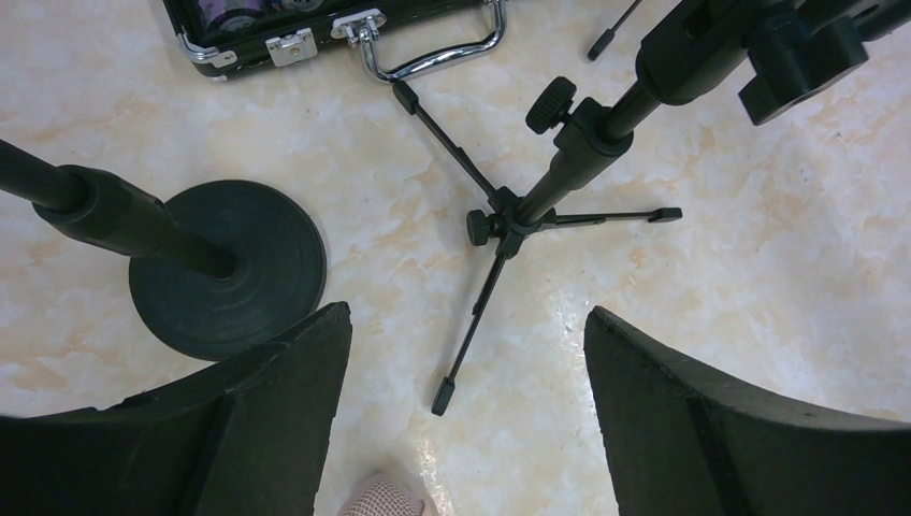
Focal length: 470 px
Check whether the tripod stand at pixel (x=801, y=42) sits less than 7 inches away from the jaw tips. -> Yep.
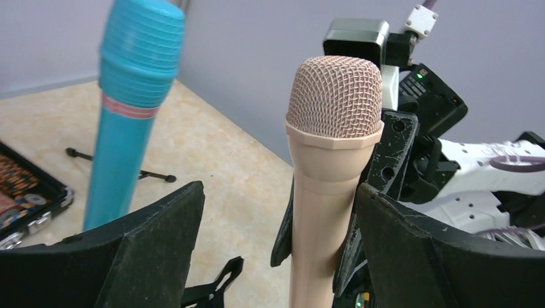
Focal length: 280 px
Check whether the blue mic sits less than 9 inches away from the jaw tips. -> Yep.
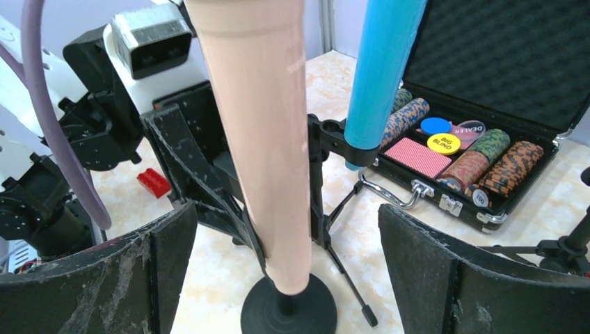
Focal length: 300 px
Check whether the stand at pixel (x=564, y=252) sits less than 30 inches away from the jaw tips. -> Yep.
